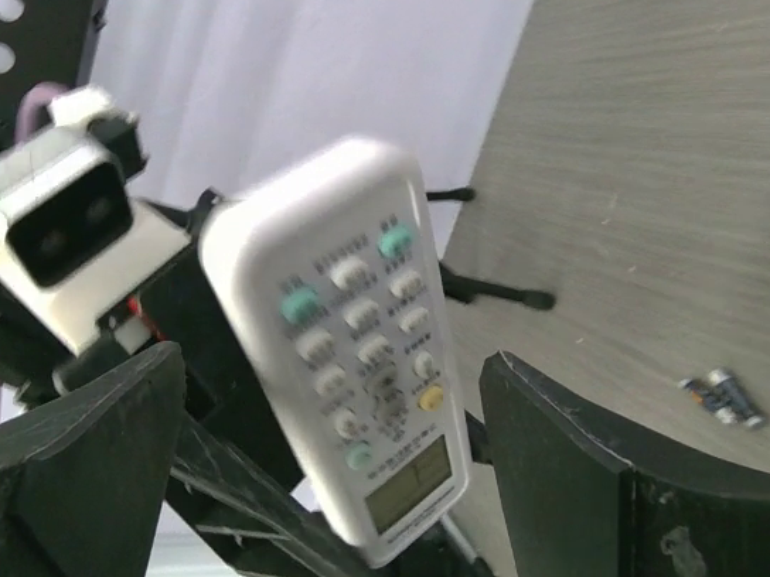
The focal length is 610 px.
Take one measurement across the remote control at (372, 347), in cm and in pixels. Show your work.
Real size ≈ 5.1 cm
Edge pixels: (268, 399), (445, 312)
Apparent size = sqrt((445 - 268)^2 + (399 - 312)^2) = 197 px
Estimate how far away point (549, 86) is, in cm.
62.2
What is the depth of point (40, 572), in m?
0.078
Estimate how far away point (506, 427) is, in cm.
12.5
